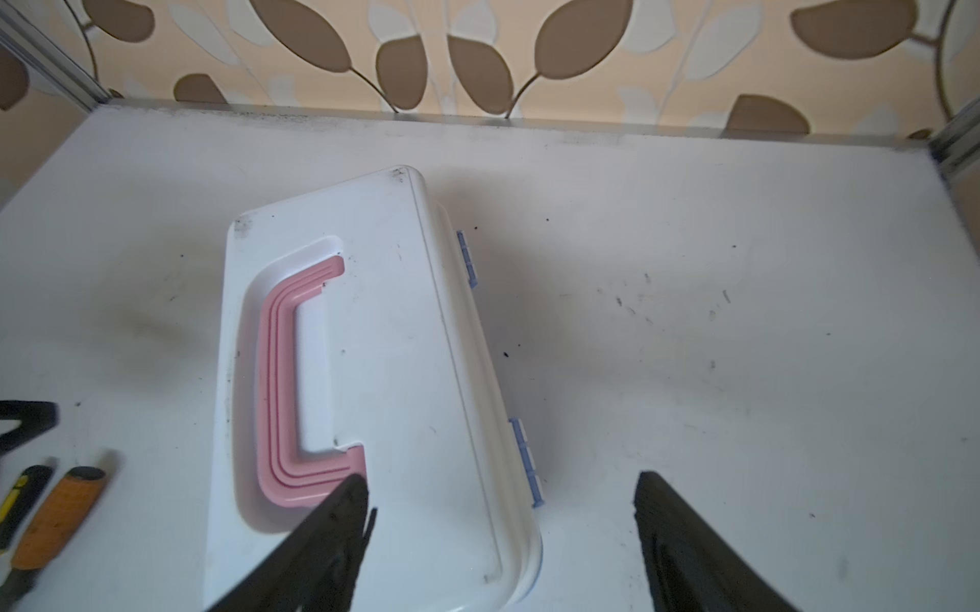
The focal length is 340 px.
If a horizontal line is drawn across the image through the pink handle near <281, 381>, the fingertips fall below it.
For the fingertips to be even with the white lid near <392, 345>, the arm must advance 9.7 cm.
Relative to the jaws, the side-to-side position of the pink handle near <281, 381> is 12.0 cm left.
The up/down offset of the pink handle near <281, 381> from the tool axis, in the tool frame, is 3.7 cm down.
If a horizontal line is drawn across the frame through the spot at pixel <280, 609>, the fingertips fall above it.
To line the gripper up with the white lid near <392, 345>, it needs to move 5.8 cm left.
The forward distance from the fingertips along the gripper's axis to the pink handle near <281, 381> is 9.0 cm.
